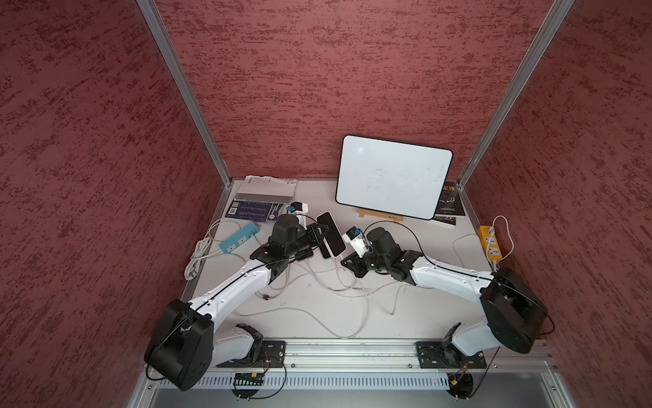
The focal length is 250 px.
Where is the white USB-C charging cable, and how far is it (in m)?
(365, 323), 0.799 m
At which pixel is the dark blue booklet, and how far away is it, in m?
(263, 211), 1.069 m
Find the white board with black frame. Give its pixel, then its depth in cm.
(409, 180), 96.9 cm
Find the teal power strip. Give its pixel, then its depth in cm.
(227, 246), 95.1 cm
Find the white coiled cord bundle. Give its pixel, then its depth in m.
(189, 272), 0.916 m
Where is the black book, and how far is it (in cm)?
(449, 208), 109.1 cm
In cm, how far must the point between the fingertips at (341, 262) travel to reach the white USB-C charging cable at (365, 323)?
20.8
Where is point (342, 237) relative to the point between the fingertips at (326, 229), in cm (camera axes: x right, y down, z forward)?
5.0, 2.3, -3.0
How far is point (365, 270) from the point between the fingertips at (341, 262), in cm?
10.3
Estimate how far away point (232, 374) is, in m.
0.72
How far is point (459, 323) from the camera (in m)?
0.68
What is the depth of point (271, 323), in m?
0.83
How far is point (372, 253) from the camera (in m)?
0.74
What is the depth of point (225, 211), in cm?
110.2
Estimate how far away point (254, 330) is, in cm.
69.2
